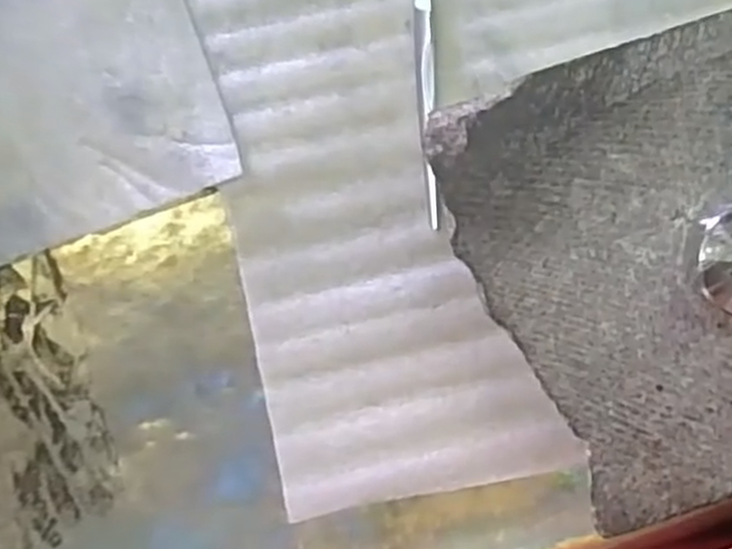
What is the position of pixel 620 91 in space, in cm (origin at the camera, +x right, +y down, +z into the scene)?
(8.1, -5.9, 23.1)

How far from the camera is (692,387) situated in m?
0.23

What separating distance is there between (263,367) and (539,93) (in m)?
0.16

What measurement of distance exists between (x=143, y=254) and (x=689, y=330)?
0.21 metres

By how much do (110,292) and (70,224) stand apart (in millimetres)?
30

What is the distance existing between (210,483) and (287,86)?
15.8cm

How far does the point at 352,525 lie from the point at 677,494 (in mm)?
135

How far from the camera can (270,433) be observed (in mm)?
325

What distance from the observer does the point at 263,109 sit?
1.025 ft

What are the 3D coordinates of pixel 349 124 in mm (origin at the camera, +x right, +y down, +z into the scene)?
(-4, -59, 307)

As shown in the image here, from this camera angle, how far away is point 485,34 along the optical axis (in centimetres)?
29.3

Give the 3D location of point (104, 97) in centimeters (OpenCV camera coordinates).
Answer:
(-9.4, -6.9, 32.5)

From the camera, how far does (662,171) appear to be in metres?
0.23

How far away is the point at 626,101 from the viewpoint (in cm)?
23.1

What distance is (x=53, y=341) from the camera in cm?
34.2

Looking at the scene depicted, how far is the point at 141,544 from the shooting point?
0.34 metres

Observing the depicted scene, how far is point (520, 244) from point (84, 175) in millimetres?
178

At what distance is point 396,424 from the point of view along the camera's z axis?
1.026 ft
